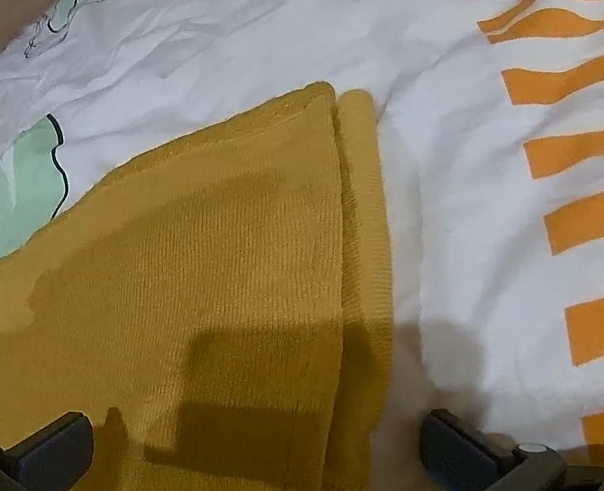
- Can you tell how far the surface at (466,145) is from the camera? Use m. Just the number.
= 0.170
- Can you tell how far the surface at (94,117) is from the camera? Use m. Just the number.
= 0.316
- Can you tell how far the surface at (282,5) is from the camera? Use m. Just the number.
= 0.280
- Can you tell how far the surface at (603,364) is from the camera? Use m. Just the number.
= 0.115
- Can you tell how far the surface at (267,78) is from the camera? Use m. Just the number.
= 0.251
- Can you tell how far the surface at (500,428) is from the camera? Use m. Just the number.
= 0.120
- Between the surface at (466,145) and the surface at (94,117), how far is it? Use m. Just the number.
= 0.250
- How much distance separates the camera from the surface at (428,18)? Use m. Just the number.
= 0.216
